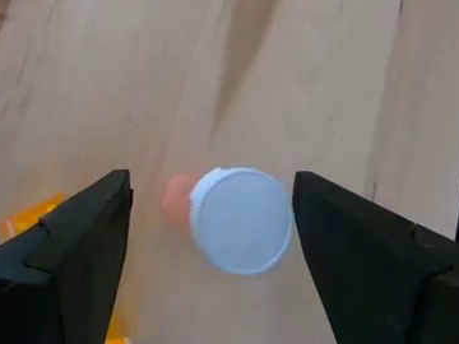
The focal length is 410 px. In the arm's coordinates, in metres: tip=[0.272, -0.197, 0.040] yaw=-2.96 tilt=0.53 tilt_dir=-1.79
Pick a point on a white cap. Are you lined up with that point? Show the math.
White cap: at (240, 217)
Going straight down, the gripper lands at: (220, 191)
Error right in the image ≈ -0.001 m
Error up in the image ≈ -0.005 m
Image right, in the arm's axes = (cos(yaw), sin(yaw)) = (cos(-2.96), sin(-2.96)) = (-0.984, -0.181)
Image up, in the arm's axes = (-sin(yaw), cos(yaw)) = (0.181, -0.984)
Move = error right × image right + error up × image up = -0.001 × (-0.984, -0.181) + (-0.005) × (0.181, -0.984) = (0.000, 0.005) m
New position = tip + move = (0.272, -0.197) + (0.000, 0.005) = (0.272, -0.192) m
Length of the move = √(0.000² + 0.005²) = 0.005 m
Lined up (within 0.02 m)? 0.005 < 0.02, so yes
